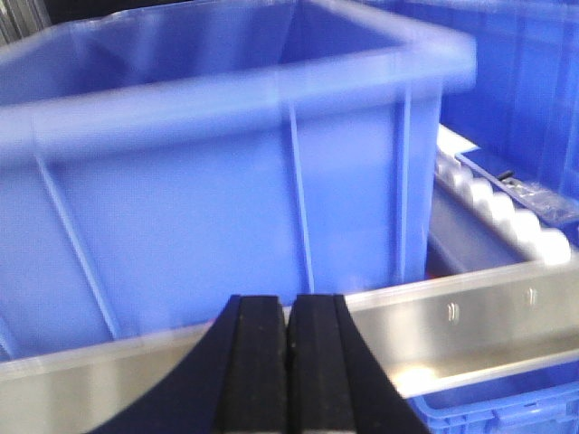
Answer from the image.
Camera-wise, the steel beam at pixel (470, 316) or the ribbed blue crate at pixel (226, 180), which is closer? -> ribbed blue crate
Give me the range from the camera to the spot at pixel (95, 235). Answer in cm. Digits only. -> 25.8
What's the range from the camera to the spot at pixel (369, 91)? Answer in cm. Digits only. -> 23.9
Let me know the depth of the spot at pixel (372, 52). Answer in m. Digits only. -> 0.353
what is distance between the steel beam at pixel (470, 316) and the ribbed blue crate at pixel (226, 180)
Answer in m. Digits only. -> 0.190
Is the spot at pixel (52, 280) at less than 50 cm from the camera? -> Yes.
